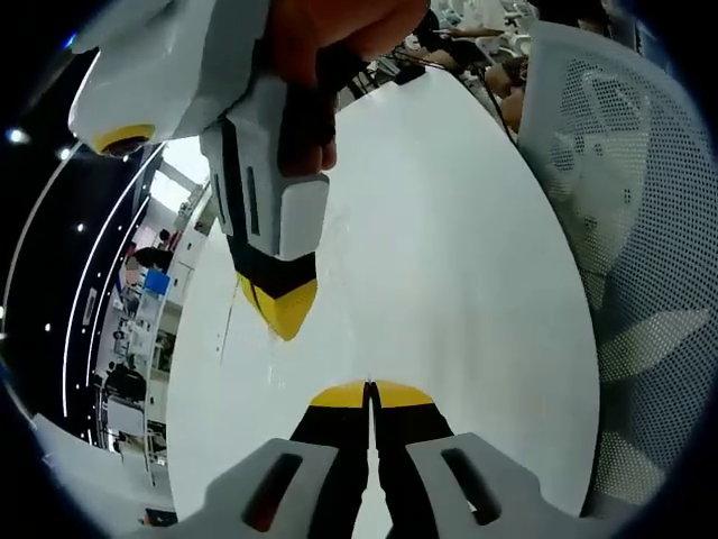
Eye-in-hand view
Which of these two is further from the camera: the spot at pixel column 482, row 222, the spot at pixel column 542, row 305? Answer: the spot at pixel column 482, row 222
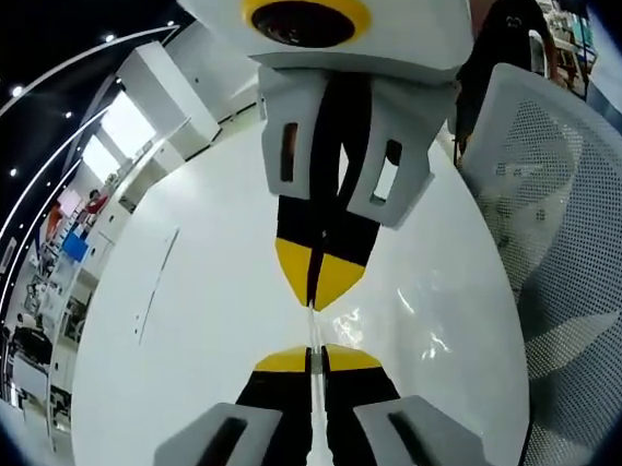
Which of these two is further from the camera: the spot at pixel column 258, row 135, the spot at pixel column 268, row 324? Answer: the spot at pixel column 258, row 135
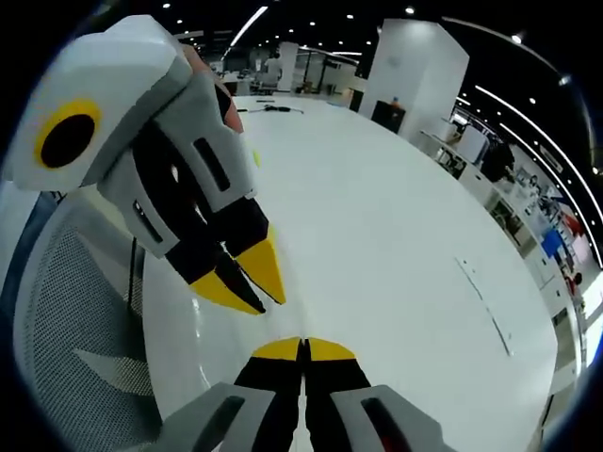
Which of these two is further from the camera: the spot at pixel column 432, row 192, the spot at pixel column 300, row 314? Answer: the spot at pixel column 432, row 192
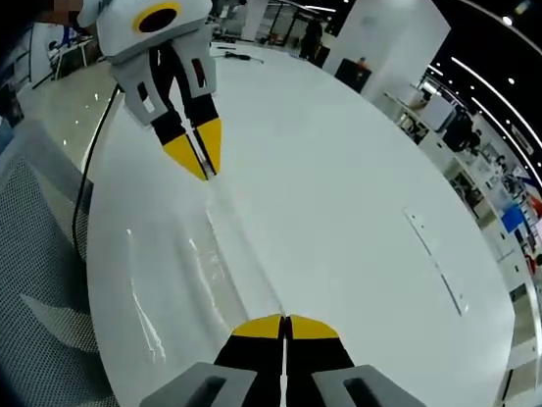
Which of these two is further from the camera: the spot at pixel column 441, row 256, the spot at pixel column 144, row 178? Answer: the spot at pixel column 441, row 256
